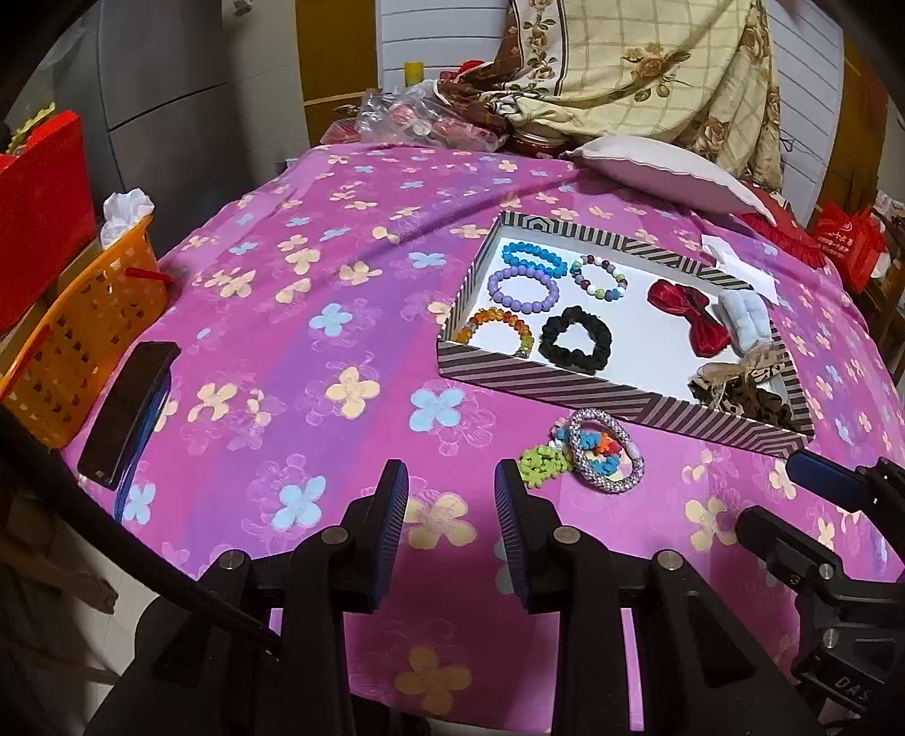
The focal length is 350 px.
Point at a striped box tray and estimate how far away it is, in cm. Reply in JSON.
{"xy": [658, 361], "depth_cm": 26.6}
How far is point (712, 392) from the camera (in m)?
0.22
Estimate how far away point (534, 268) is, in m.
0.33
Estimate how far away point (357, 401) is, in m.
0.24
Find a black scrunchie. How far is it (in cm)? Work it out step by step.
Pixel: (560, 356)
Edges: (544, 324), (609, 357)
Size in pixels = √((609 − 544)² + (357 − 324)²) = 73 px
True size ≈ 5.8 cm
Depth = focal length × true size ÷ size in pixels = 350 × 5.8 ÷ 73 = 27.8 cm
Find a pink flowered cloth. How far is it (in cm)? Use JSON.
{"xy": [309, 310], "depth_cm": 30.2}
